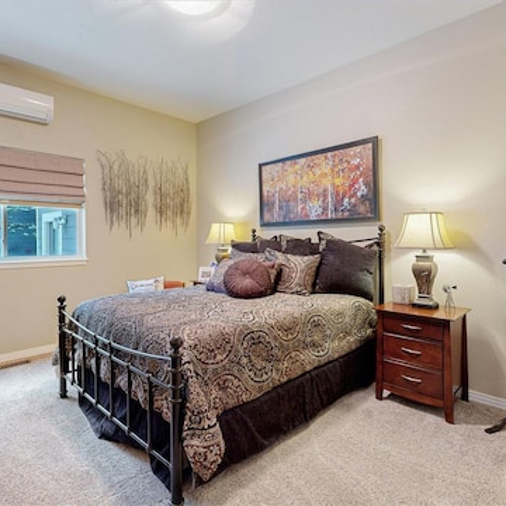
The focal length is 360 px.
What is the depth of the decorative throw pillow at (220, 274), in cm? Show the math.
Edges: (228, 259), (216, 292)
Physical size ≈ 29.7 cm
Size in the image = √((228 - 216)² + (292 - 259)²) = 35 px
Distance = focal length × physical size / size in the image = 360 × 29.7 / 35 = 305.5 cm
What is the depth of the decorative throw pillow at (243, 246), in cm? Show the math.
Edges: (230, 247), (257, 247)
Physical size ≈ 26.6 cm
Size in the image = 257 - 230 = 27 px
Distance = focal length × physical size / size in the image = 360 × 26.6 / 27 = 354.7 cm
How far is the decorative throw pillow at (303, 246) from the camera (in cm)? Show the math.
Edges: (282, 246), (319, 247)
Physical size ≈ 33.6 cm
Size in the image = √((319 - 282)² + (247 - 246)²) = 37 px
Distance = focal length × physical size / size in the image = 360 × 33.6 / 37 = 326.9 cm
